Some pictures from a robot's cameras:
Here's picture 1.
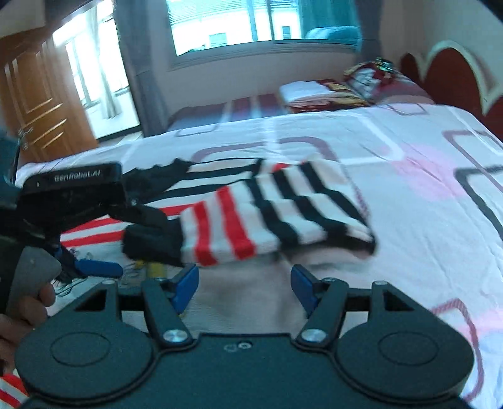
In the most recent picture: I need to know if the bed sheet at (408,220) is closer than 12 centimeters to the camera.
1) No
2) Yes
1

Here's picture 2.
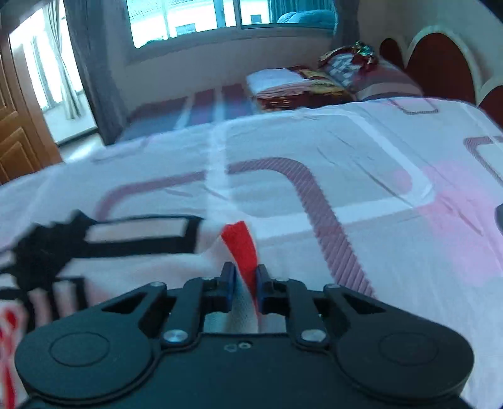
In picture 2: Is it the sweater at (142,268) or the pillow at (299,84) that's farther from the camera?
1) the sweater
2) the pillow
2

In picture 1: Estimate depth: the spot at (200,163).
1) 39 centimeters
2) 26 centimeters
1

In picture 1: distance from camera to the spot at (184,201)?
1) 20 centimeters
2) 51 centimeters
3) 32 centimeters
3

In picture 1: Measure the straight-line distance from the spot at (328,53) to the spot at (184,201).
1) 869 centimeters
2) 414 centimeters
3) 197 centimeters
3

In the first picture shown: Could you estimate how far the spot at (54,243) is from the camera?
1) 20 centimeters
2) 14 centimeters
2

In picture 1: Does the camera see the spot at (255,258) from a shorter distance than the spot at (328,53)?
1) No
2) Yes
2

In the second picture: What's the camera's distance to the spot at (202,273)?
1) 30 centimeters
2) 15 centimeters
2

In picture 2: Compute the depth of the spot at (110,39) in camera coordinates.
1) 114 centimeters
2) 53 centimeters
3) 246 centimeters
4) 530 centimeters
1

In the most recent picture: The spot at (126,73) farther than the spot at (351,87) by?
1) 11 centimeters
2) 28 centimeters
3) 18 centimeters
2

